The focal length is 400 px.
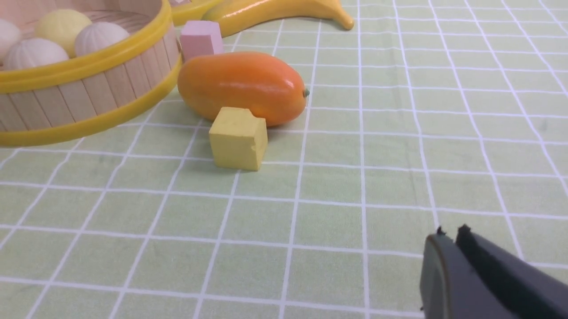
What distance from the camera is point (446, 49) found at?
0.444 meters

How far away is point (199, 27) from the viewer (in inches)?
16.63

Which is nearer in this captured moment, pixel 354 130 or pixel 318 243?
pixel 318 243

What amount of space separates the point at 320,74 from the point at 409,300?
0.253 meters

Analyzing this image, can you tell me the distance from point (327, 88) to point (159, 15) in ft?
0.561

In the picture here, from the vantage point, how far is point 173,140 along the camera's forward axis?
1.134 feet

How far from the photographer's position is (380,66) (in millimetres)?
424

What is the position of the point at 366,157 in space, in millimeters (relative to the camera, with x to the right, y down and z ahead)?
(59, -8, 323)

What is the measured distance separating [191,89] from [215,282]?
169 millimetres

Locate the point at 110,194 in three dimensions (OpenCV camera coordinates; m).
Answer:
(-0.136, 0.021, 0.302)

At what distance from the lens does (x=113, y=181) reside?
31.1 cm

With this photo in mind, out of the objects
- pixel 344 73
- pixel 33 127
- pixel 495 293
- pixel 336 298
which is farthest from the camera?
pixel 344 73

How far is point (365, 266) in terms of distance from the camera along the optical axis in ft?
0.823

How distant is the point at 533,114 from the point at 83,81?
0.382 m

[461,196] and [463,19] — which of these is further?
[463,19]

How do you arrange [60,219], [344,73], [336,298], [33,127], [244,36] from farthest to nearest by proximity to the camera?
[244,36] → [344,73] → [33,127] → [60,219] → [336,298]

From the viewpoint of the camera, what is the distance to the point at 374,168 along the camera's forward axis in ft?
1.029

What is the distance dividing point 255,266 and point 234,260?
14 mm

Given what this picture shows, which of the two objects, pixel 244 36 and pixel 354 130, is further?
pixel 244 36

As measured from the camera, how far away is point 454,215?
27.8 cm

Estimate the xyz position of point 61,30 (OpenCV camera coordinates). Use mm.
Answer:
(-219, -129, 382)

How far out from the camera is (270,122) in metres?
0.330

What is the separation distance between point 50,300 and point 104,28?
241 mm
